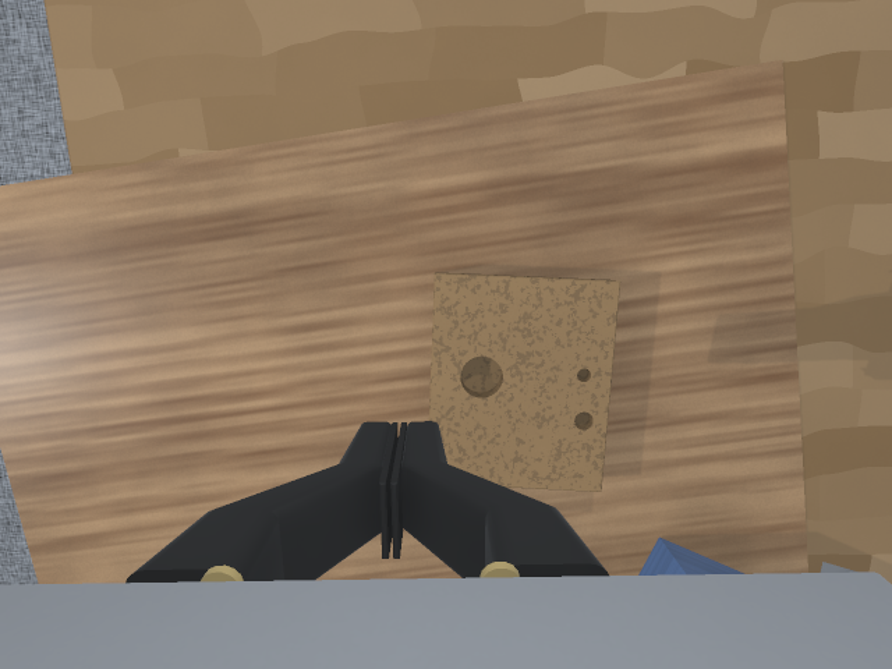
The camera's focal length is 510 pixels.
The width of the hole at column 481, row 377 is 16 mm.
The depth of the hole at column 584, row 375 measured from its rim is 5 mm.
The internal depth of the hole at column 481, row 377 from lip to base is 8 mm.
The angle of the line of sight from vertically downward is 8°.
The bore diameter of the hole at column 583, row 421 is 7 mm.
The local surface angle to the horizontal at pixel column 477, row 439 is 0°.
